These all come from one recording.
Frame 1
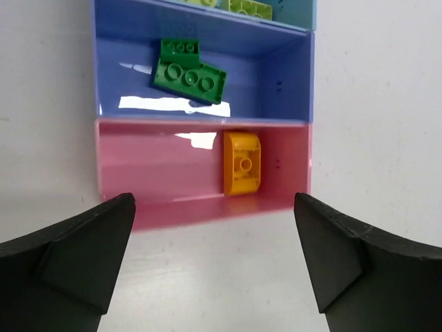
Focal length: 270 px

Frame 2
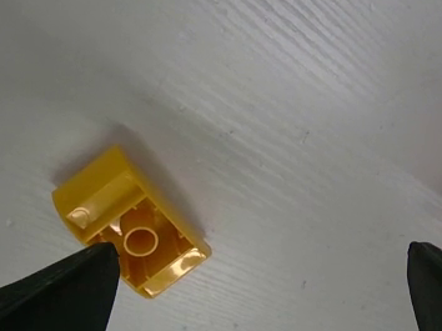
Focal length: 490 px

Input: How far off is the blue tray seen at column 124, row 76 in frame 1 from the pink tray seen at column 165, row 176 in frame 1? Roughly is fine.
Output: About 0.09 meters.
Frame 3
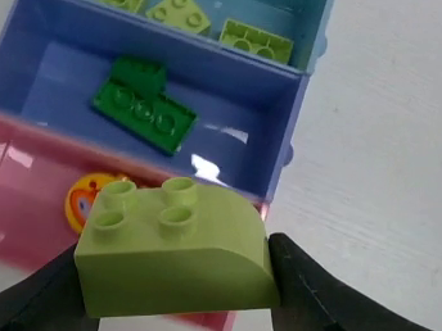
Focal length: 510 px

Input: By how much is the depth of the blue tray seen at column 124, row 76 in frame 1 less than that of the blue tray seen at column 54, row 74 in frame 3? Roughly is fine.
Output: 0.11 meters.
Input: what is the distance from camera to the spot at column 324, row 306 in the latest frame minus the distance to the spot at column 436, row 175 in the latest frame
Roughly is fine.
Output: About -0.27 meters.
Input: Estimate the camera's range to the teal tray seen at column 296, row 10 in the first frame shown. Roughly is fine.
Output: About 0.23 meters.
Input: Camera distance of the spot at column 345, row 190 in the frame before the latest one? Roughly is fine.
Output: About 0.23 meters.
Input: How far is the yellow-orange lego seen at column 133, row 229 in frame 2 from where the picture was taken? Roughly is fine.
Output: About 0.19 meters.
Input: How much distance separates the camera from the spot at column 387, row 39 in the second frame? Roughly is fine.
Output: About 0.21 meters.
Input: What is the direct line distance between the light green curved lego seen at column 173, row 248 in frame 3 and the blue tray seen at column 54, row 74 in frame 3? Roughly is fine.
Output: About 0.26 meters.
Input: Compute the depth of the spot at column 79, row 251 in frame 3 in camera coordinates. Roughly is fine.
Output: About 0.12 meters.
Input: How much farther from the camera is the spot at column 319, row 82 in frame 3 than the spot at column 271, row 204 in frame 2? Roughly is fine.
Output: 0.14 meters.
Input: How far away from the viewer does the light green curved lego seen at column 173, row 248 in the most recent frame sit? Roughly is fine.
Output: About 0.11 meters.
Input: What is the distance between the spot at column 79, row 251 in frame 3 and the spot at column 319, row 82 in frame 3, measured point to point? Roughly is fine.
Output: About 0.28 meters.
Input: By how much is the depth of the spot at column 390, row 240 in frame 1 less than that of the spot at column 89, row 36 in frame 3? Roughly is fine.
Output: 0.24 meters.
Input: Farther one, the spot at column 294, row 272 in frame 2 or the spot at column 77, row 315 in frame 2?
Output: The spot at column 294, row 272 in frame 2.
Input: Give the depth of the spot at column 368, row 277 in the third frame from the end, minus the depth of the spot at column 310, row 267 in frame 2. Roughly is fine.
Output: -0.17 meters.
